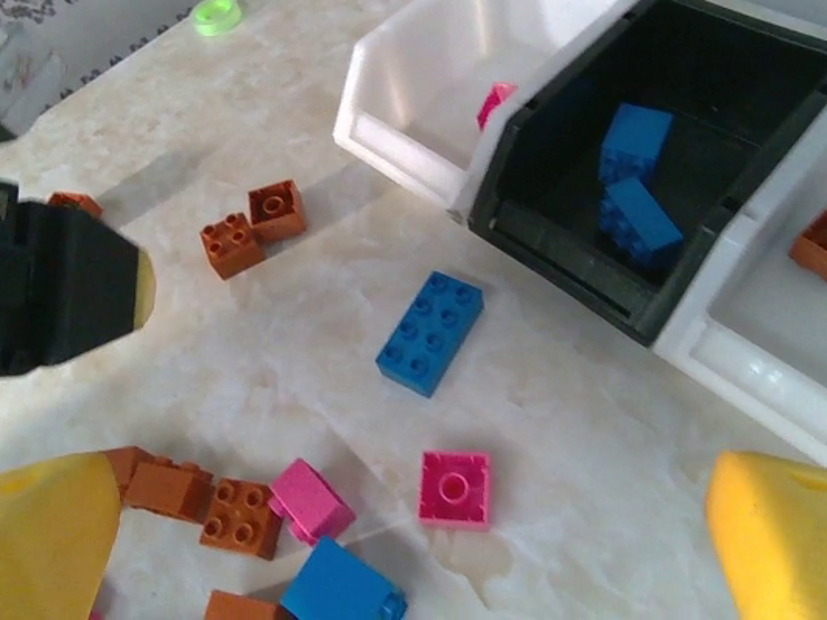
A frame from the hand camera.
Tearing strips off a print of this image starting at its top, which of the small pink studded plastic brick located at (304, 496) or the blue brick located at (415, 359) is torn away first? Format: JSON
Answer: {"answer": "the blue brick"}
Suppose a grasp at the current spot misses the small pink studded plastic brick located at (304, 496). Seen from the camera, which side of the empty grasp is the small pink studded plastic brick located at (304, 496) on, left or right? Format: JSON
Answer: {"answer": "left"}
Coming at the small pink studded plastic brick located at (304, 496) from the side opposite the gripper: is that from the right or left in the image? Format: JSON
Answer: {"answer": "left"}
